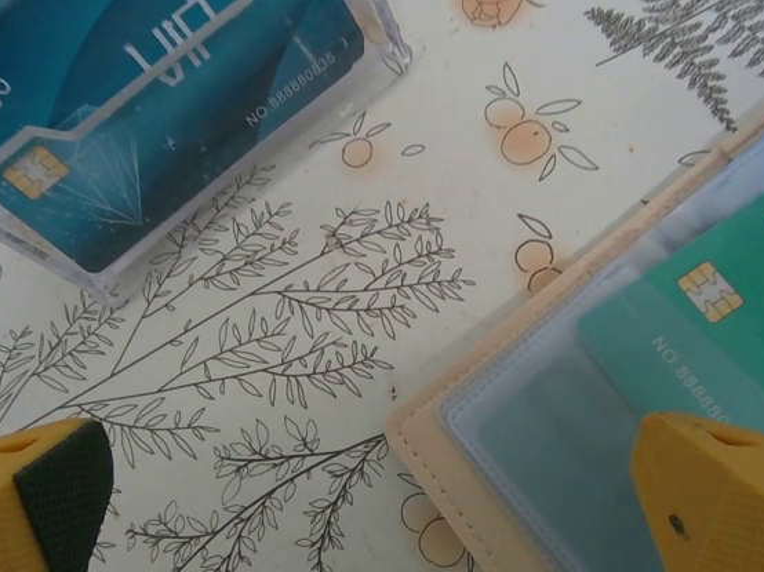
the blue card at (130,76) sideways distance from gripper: 53 millimeters to the left
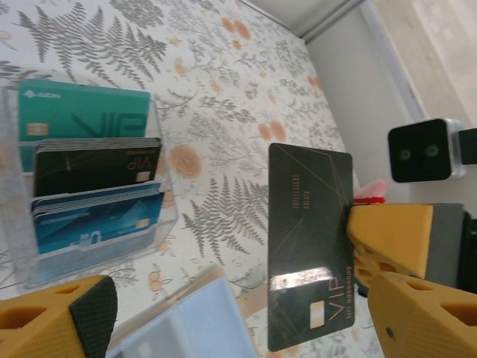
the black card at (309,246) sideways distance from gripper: 31 millimeters to the right
